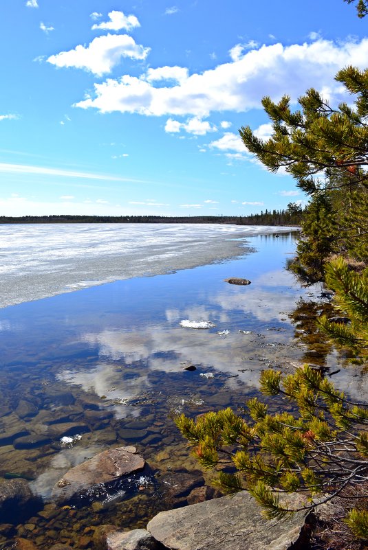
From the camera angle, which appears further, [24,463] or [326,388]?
[24,463]

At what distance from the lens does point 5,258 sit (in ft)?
116

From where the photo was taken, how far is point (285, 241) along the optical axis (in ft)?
216

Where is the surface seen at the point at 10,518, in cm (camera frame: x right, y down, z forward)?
(-233, 329, 519)

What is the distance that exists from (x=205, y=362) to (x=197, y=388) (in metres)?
1.71

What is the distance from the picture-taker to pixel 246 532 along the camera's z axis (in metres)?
4.33

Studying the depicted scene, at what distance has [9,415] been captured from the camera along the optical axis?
7867mm

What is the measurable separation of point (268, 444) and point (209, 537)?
163cm

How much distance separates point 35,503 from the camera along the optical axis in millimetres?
5434

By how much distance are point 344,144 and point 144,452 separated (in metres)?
5.66

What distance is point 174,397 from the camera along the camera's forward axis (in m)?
8.61

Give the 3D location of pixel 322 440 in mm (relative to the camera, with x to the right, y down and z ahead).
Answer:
(1371, 1636, 3801)

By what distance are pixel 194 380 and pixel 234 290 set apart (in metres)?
12.5

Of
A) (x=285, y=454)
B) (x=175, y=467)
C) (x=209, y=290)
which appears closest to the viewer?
(x=285, y=454)

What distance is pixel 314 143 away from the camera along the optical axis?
14.8ft

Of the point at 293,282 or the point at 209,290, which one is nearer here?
the point at 209,290

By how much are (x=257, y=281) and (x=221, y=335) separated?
12.8 m

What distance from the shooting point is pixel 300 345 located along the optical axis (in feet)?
40.0

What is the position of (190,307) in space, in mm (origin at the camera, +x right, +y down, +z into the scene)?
(285, 1487, 17719)

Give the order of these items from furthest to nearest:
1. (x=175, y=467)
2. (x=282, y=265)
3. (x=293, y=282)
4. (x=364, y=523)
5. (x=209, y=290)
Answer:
(x=282, y=265), (x=293, y=282), (x=209, y=290), (x=175, y=467), (x=364, y=523)

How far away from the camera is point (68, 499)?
550 cm

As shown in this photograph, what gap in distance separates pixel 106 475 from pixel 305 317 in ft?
38.6

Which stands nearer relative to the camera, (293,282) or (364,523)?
(364,523)
